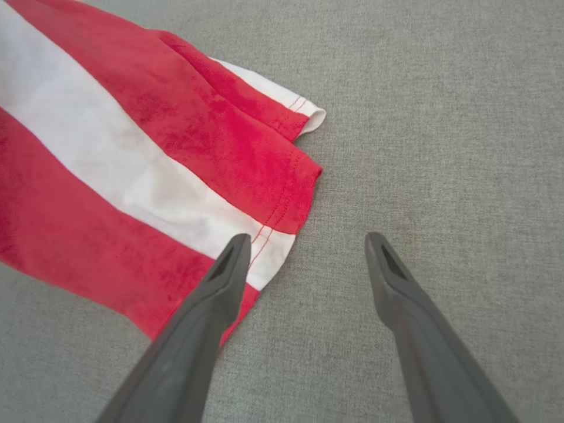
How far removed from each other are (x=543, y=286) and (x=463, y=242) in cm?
3.6

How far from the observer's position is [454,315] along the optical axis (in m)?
0.116

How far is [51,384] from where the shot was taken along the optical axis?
0.175 m

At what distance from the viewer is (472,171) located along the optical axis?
130 mm

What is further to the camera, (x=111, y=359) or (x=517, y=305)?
(x=111, y=359)

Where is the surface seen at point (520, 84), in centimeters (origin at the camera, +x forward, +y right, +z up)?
(13.7, 12.8, 6.9)

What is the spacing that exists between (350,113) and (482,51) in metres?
0.086

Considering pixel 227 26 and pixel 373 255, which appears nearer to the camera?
pixel 373 255

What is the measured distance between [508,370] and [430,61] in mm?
162

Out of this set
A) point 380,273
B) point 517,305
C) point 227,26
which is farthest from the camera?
point 227,26

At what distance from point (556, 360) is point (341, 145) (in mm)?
136

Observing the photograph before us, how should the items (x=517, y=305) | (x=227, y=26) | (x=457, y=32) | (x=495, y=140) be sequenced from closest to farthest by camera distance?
(x=517, y=305)
(x=495, y=140)
(x=457, y=32)
(x=227, y=26)

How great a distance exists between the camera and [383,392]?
0.118 meters

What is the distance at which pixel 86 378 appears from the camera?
0.167m

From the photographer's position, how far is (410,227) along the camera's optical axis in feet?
0.430

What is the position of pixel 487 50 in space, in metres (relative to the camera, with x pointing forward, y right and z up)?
(0.150, 0.118, 0.094)

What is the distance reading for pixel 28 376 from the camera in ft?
0.598

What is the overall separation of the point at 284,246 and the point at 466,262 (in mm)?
86

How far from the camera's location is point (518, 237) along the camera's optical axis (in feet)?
0.379

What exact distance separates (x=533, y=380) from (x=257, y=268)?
0.414ft

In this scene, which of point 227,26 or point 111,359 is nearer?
point 111,359

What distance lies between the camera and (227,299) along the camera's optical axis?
8.5cm

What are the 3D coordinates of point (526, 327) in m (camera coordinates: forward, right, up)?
(0.106, 0.101, -0.049)
